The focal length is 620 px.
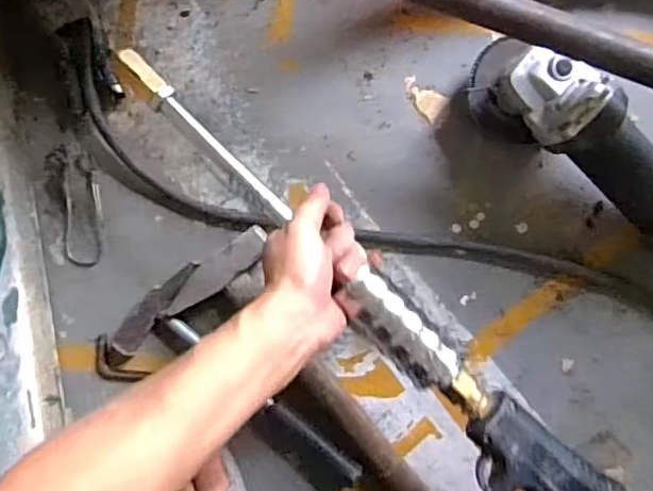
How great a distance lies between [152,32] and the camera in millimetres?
584

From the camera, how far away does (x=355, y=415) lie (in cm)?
56.7

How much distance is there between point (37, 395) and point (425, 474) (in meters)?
0.359

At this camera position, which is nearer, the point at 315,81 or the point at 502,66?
the point at 502,66

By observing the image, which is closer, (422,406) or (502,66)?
(502,66)

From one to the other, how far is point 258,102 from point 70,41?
0.173 meters

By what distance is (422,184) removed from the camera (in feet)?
1.907

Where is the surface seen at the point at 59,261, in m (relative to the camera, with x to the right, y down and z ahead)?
(-0.249, 0.013, 0.599)

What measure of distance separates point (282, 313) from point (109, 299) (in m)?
0.258

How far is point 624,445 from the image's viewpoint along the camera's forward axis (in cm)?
56.3

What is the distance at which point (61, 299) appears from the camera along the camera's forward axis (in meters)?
0.601

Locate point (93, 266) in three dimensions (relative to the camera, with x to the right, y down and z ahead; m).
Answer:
(-0.218, 0.018, 0.601)

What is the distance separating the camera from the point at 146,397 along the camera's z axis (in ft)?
1.241

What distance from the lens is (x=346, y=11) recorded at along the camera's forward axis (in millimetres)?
576

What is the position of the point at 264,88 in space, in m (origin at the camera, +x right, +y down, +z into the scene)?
(-0.058, -0.150, 0.583)

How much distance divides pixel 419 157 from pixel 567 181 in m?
0.141

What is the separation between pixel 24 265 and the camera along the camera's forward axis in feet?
1.922

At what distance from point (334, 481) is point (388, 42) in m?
0.410

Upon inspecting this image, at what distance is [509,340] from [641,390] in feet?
0.425

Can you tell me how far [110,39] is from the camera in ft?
1.907
